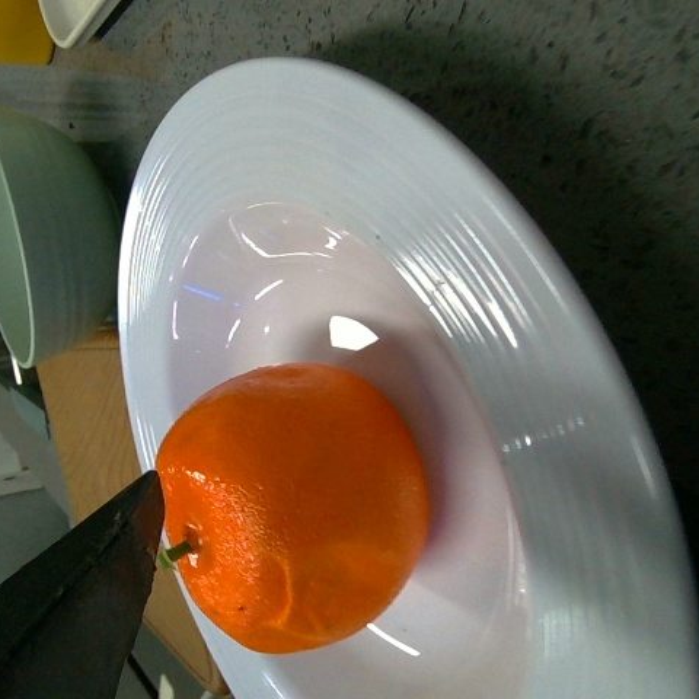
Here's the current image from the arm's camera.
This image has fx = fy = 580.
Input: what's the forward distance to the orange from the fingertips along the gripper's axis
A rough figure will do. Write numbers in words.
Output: Two centimetres.
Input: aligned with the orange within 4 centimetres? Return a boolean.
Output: True
